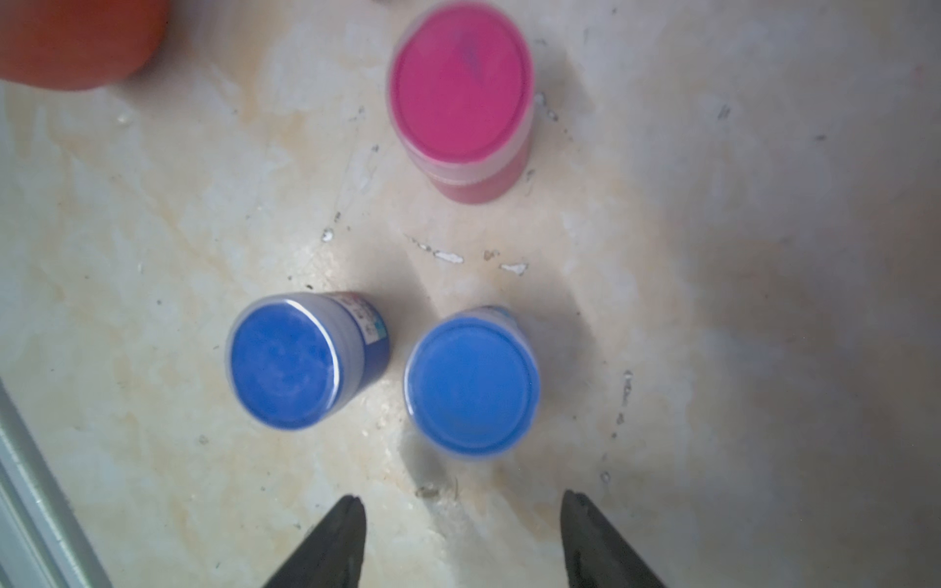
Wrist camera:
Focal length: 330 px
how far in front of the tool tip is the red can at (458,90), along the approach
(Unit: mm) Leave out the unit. 20
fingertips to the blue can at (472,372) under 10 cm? yep
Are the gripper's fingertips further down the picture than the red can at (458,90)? yep
